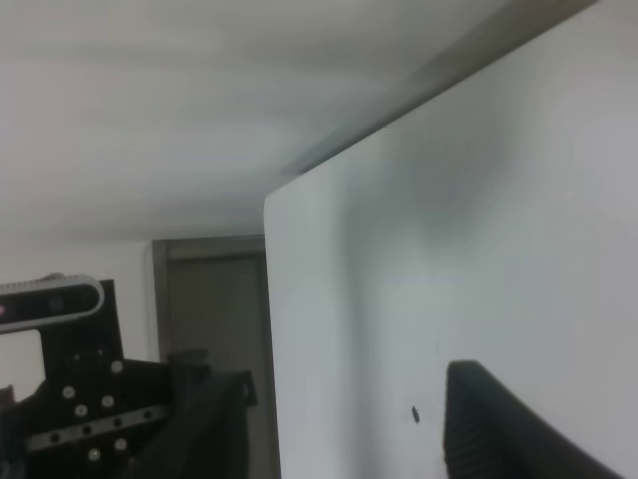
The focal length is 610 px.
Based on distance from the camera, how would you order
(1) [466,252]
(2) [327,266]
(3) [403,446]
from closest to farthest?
(1) [466,252], (3) [403,446], (2) [327,266]

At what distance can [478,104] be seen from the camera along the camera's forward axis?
0.340 meters

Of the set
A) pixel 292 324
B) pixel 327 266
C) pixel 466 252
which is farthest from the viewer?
pixel 292 324

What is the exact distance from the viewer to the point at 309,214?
631 millimetres

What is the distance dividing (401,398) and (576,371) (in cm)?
18.8

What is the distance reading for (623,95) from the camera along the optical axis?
0.246 metres

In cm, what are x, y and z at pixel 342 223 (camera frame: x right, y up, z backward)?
(1.9, 1.6, -54.5)

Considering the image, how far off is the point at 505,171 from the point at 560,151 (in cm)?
4.2

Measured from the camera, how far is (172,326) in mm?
1167

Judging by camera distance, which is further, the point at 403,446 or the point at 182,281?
the point at 182,281

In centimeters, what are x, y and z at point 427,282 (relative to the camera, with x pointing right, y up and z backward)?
(7.0, -2.8, -40.5)

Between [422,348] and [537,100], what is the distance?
0.190 metres

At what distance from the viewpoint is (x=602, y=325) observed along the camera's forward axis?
262 millimetres

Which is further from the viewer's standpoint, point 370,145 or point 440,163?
point 370,145

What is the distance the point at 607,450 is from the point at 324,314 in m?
0.360

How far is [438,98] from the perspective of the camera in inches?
14.98

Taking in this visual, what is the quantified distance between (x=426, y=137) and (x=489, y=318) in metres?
0.127

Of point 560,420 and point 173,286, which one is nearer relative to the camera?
point 560,420

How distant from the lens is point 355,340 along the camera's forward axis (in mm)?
530

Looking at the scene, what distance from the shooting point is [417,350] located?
0.423 meters

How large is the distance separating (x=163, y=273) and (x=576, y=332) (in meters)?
0.983

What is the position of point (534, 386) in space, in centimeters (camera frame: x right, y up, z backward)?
(10.7, -7.3, -30.7)

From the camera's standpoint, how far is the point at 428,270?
402 millimetres
